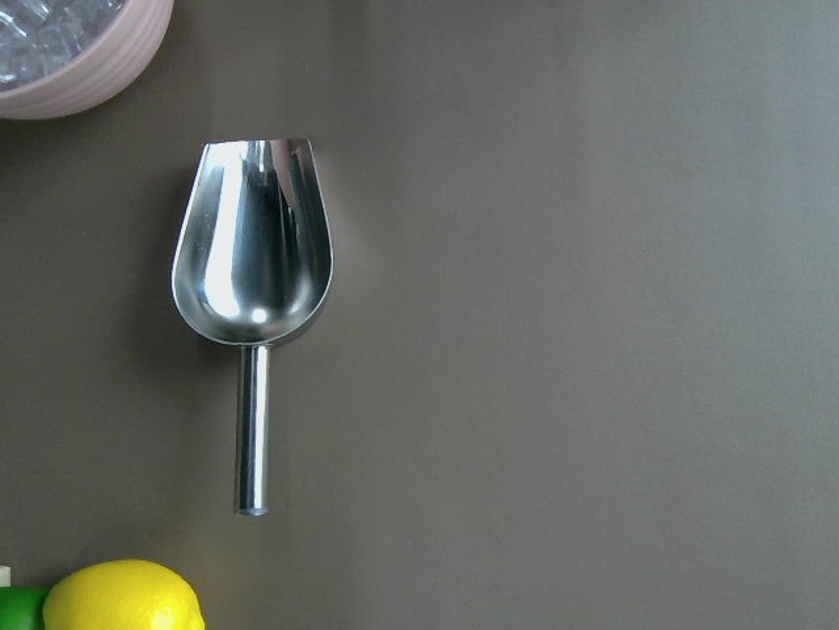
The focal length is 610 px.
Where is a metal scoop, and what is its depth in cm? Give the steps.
Position in the image: (252, 268)
Edges: (176, 303), (301, 333)
Size in pixels = sqrt((301 - 176)^2 + (333 - 303)^2) = 129 px
Physical size: about 7.7 cm
Distance = focal length * physical size / size in pixels = 610 * 7.7 / 129 = 36.4 cm
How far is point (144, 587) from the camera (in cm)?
34.1
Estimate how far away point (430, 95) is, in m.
0.41
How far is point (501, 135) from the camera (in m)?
0.41
